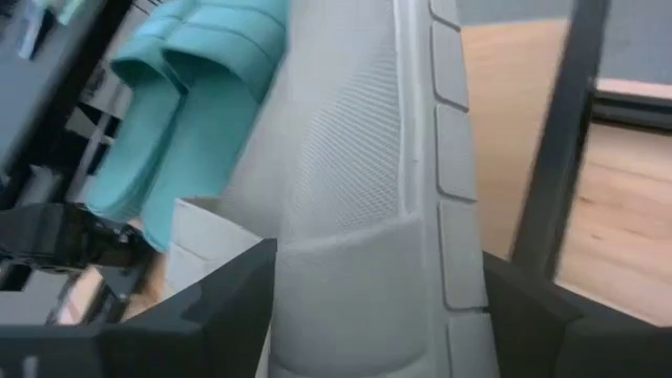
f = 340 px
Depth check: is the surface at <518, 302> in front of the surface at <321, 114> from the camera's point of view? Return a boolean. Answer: True
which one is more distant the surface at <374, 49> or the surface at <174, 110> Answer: surface at <174, 110>
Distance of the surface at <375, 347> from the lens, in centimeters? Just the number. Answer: 7.7
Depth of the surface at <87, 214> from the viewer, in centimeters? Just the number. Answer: 48.4
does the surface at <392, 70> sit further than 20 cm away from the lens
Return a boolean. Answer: False
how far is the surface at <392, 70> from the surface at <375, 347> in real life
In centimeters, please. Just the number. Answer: 7.0
